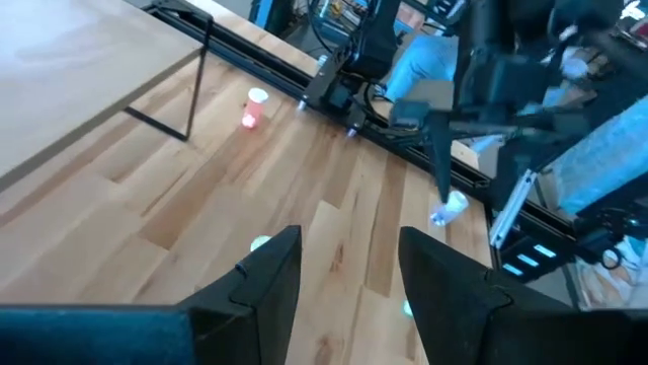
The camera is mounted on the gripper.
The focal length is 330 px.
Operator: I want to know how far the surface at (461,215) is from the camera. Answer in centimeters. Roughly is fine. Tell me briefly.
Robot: 61cm from the camera.
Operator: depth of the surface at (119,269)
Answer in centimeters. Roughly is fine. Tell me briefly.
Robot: It's 32cm away.
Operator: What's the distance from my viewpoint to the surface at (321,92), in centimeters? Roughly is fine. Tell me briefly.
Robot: It's about 62cm away.
